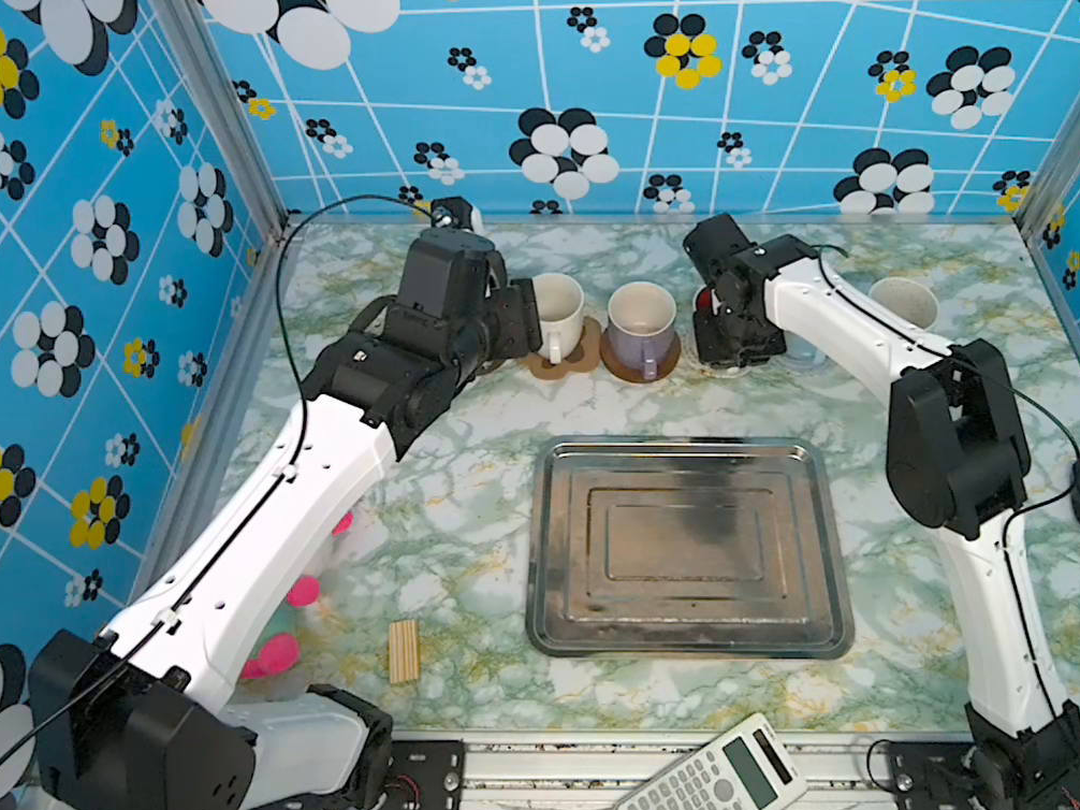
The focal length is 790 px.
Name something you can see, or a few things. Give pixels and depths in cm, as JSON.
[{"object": "white scientific calculator", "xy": [712, 800], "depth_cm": 73.4}, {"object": "small wooden block", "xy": [403, 636], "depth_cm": 82.6}]
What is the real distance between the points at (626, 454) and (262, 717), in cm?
52.4
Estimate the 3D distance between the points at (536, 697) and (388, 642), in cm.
16.6
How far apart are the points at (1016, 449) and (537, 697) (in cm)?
52.3
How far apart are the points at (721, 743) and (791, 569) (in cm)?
19.7
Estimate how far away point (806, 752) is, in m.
0.78
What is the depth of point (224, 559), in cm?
44.1
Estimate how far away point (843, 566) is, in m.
0.89
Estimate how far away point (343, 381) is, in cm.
52.6
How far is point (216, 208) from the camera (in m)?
1.12
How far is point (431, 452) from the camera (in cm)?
97.7
